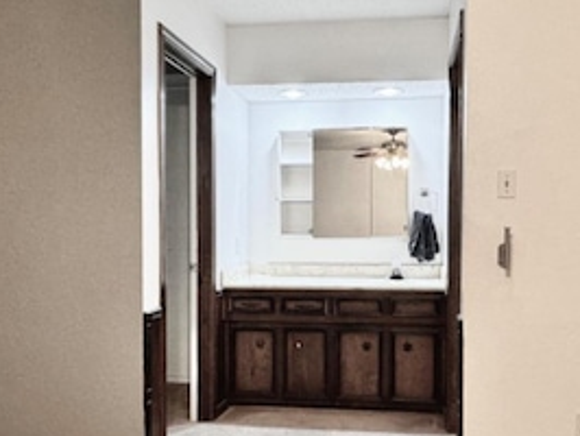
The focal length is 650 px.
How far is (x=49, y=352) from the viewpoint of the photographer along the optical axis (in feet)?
10.0

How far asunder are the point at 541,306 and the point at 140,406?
5.98ft

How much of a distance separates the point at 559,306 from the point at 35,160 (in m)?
2.41

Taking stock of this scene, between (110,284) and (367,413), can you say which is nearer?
(110,284)

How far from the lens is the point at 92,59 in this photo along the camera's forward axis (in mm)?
3031

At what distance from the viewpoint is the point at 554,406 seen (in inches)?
102

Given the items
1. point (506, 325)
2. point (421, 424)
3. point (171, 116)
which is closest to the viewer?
point (506, 325)

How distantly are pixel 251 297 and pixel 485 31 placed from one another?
7.27 ft

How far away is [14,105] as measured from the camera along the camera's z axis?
10.2 feet

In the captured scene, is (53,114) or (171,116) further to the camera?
(171,116)

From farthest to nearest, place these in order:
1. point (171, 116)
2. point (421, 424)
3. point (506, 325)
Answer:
point (171, 116)
point (421, 424)
point (506, 325)

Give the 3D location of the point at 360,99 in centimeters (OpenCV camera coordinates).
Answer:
(52, -85, 467)

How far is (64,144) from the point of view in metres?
3.06

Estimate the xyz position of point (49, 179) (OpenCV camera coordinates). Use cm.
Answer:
(-109, -17, 307)

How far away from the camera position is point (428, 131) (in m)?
4.61

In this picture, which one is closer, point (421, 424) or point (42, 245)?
point (42, 245)

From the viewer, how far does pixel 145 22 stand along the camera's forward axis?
3036 millimetres

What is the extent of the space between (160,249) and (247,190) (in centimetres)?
169

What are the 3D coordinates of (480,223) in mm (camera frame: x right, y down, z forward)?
(805, 26, 2656)

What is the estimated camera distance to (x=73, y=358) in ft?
9.96

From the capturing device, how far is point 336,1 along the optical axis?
12.5ft

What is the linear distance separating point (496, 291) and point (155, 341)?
1.59 m

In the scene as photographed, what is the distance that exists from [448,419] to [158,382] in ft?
5.57
